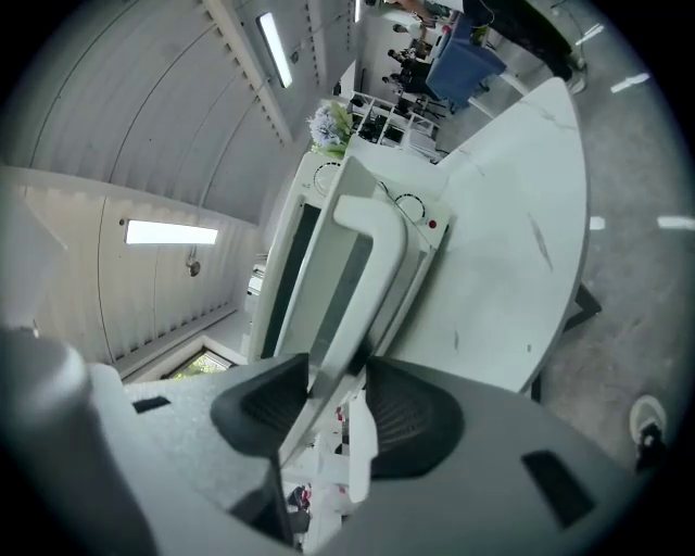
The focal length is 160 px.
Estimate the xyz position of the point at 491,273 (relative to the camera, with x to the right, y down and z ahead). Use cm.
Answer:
(16.7, -0.4, 14.3)

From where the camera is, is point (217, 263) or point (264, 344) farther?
point (217, 263)

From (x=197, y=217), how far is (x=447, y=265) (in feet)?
8.905

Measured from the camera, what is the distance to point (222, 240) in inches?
97.53

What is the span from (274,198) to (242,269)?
1.648 m

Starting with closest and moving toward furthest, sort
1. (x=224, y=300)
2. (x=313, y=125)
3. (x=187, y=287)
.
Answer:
(x=313, y=125)
(x=187, y=287)
(x=224, y=300)

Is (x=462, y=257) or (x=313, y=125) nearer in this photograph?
(x=462, y=257)

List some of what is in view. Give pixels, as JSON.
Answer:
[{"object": "white door handle", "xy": [384, 244]}]

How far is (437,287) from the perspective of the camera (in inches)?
9.38

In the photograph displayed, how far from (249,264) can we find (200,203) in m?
1.722

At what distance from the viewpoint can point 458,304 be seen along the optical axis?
17.9cm

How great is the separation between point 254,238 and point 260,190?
0.976m

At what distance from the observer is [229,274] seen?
120.50 inches

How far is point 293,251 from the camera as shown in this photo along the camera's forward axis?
26.8cm

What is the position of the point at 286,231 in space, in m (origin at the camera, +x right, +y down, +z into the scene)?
(-0.085, -0.070, 0.246)

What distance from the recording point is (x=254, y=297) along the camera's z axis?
14.156ft

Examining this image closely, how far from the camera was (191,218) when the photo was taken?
164.5cm

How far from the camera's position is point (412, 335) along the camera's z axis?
0.257 meters
